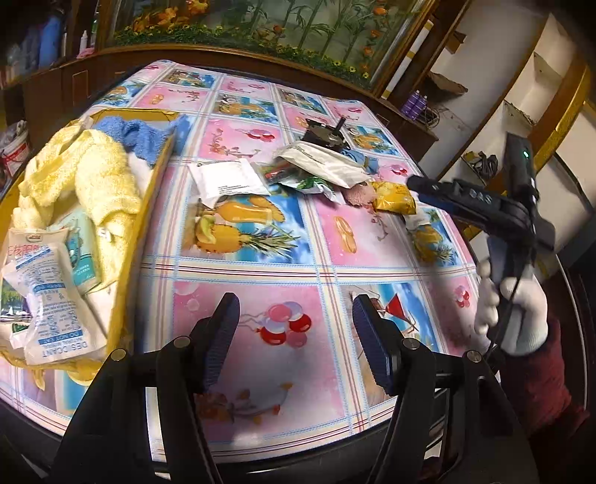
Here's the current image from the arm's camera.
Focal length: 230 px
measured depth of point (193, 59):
33 inches.
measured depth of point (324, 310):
8 inches.
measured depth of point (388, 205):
13 inches.
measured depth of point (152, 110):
8 inches.
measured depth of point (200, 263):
7 inches.
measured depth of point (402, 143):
56 inches.
